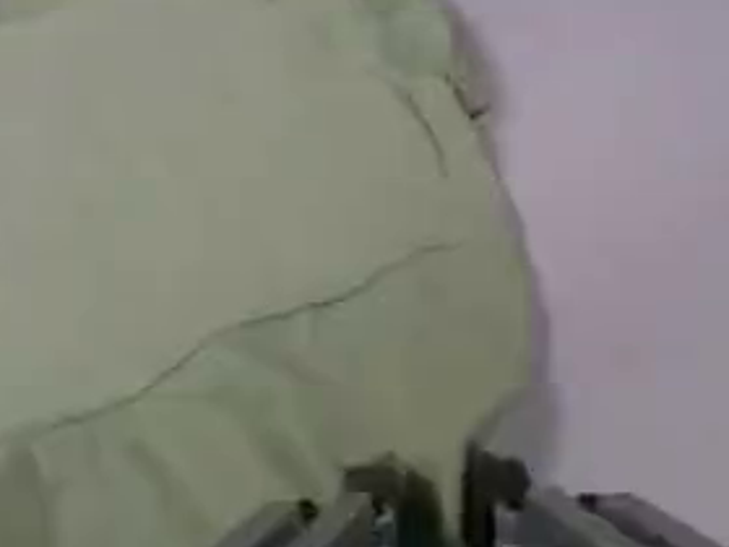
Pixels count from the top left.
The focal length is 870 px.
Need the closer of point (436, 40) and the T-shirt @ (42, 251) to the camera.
The T-shirt @ (42, 251) is closer to the camera.

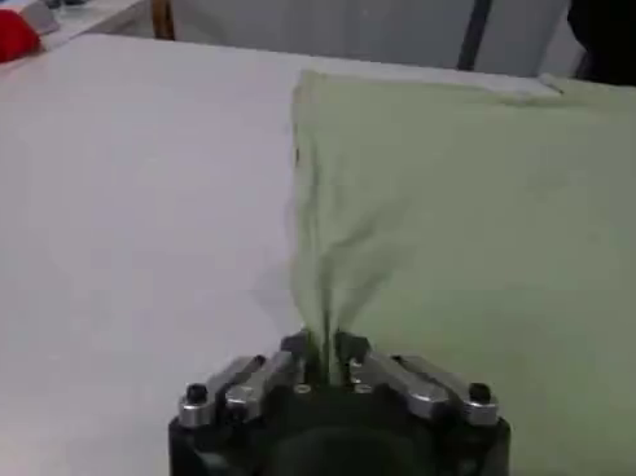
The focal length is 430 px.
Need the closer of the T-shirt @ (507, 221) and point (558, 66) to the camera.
The T-shirt @ (507, 221) is closer to the camera.

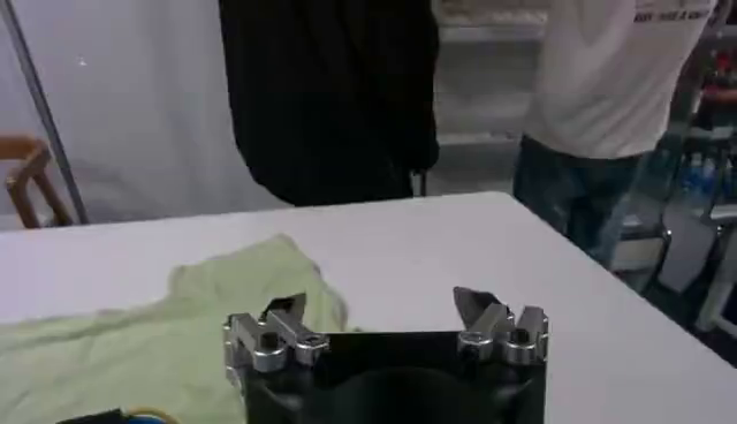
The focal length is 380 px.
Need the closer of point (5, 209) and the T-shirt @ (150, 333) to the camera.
The T-shirt @ (150, 333) is closer to the camera.

